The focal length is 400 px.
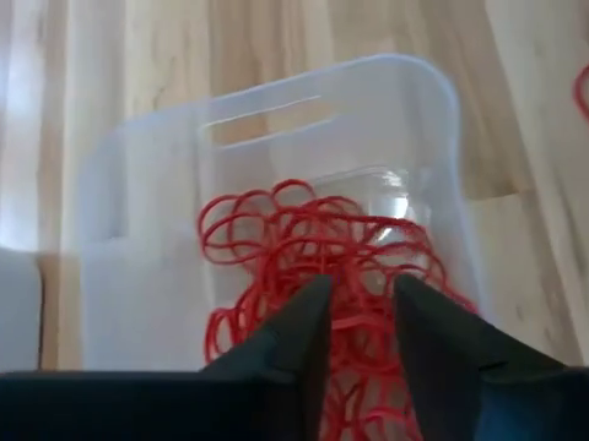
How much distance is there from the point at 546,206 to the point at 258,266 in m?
0.142

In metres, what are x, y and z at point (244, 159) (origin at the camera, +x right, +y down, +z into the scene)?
(-0.028, -0.034, 0.229)

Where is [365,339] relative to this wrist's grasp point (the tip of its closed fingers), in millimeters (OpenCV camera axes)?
(11, 33, 64)

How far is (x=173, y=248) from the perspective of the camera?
22.8cm

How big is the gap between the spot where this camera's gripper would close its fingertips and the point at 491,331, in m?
0.043

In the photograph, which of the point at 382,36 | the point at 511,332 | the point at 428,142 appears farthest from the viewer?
the point at 382,36

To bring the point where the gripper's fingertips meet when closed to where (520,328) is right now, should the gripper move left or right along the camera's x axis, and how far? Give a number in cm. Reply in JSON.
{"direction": "right", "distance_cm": 8.4}

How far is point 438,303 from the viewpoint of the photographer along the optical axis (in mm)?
82

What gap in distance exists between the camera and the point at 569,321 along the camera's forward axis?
168mm

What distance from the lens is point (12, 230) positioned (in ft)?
0.851

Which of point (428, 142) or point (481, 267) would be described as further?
point (428, 142)

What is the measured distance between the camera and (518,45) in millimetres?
201

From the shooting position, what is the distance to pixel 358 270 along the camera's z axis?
18.2 centimetres

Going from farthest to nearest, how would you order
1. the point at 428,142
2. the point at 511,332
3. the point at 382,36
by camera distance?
the point at 382,36, the point at 428,142, the point at 511,332

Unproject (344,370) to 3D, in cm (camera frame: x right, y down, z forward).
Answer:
(2.2, 6.6, 17.2)

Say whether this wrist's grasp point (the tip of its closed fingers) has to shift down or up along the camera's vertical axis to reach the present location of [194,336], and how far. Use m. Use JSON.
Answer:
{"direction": "down", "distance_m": 0.041}

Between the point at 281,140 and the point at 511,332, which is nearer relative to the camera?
the point at 511,332

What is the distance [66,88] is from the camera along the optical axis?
0.900ft

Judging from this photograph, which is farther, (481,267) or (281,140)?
(281,140)

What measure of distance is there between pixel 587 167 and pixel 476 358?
172 mm

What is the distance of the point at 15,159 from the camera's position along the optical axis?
0.272 meters

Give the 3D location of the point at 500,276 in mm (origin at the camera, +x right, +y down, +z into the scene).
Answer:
(98, 26, 180)

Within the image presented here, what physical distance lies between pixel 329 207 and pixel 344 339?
6.7 centimetres

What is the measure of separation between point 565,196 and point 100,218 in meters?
0.253

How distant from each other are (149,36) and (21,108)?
9.9cm

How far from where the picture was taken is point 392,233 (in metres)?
0.194

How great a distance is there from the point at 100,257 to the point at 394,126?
0.600 feet
